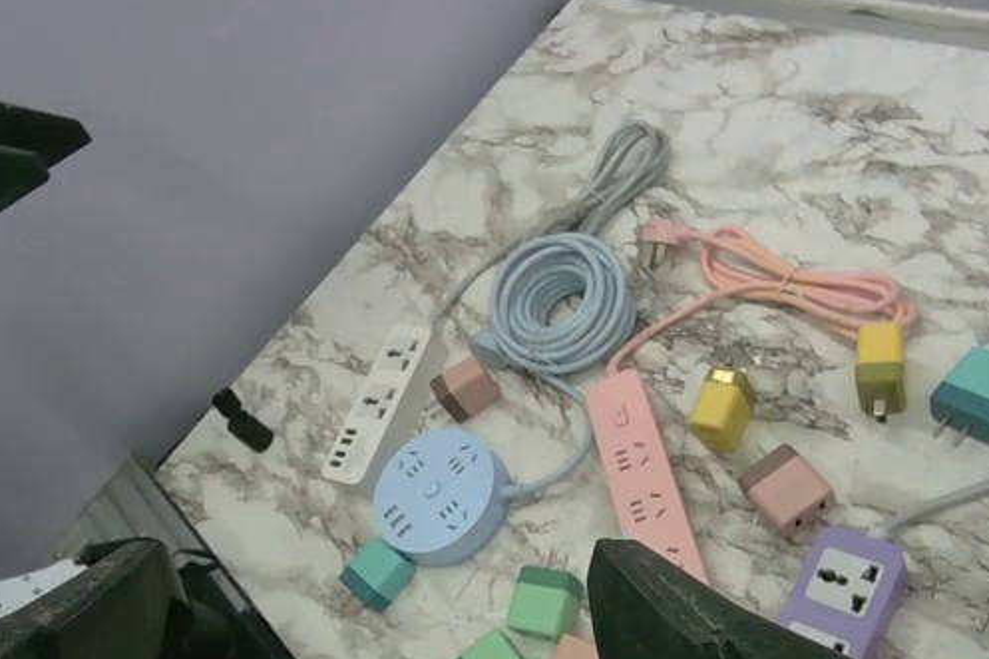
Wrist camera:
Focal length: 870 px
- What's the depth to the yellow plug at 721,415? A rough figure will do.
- 57 cm
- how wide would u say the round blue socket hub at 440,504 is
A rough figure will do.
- 10 cm
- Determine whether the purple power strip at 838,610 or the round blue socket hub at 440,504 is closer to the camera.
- The purple power strip
